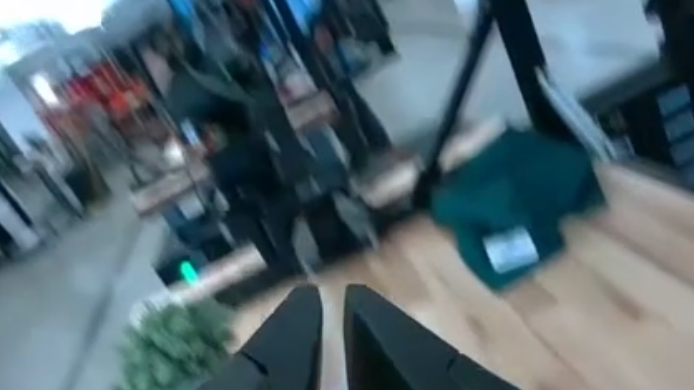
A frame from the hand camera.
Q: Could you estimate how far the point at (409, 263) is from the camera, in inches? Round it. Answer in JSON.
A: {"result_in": 29}
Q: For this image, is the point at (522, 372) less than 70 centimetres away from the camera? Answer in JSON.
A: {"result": true}
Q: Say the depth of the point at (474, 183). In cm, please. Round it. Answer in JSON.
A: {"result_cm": 70}
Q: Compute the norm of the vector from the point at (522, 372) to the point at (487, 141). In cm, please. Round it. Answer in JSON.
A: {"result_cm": 34}
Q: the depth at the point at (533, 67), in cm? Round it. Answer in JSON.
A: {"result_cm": 77}
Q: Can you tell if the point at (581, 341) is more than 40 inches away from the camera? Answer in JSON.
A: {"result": false}
